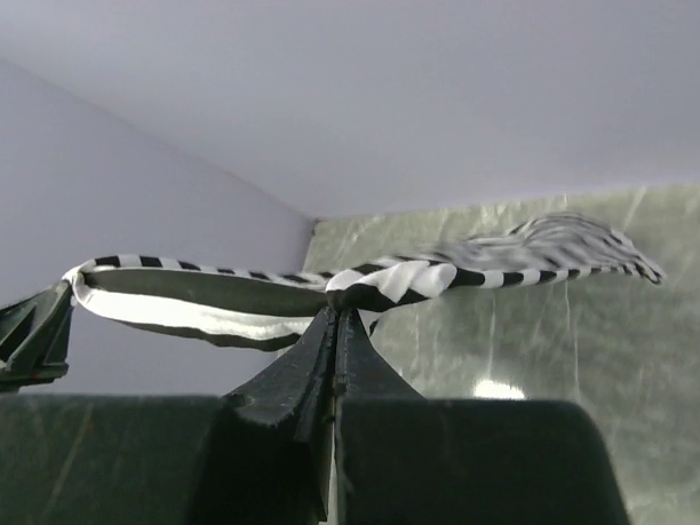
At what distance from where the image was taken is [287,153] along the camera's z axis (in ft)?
2.374

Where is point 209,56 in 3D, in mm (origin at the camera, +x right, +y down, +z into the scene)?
(-162, -238, 517)

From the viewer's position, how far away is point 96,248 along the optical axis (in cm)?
75.4

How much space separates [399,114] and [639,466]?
44.5 centimetres

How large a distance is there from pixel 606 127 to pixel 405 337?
0.397 meters

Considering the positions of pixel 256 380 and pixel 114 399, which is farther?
pixel 256 380

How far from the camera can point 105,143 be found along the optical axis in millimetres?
760

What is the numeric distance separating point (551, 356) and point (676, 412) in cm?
13.2

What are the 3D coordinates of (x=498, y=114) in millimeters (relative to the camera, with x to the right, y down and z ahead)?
(158, -158, 476)

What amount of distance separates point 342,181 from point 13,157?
0.505 meters

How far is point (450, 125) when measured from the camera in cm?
52.0

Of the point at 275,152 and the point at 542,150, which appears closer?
the point at 542,150

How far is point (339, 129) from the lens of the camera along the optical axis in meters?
0.600

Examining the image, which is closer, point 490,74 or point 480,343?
point 490,74

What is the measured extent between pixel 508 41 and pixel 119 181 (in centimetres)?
66.7

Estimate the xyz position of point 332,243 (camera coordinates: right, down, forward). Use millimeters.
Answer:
(-36, -40, 925)

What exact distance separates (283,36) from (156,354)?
60.5cm

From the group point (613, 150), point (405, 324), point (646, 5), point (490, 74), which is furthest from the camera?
point (405, 324)

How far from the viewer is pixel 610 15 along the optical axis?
32.6 centimetres

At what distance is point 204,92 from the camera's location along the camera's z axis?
603 millimetres

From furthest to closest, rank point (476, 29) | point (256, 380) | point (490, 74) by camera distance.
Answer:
point (490, 74) → point (476, 29) → point (256, 380)

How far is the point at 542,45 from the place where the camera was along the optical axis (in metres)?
0.369

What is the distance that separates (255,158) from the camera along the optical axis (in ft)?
2.548
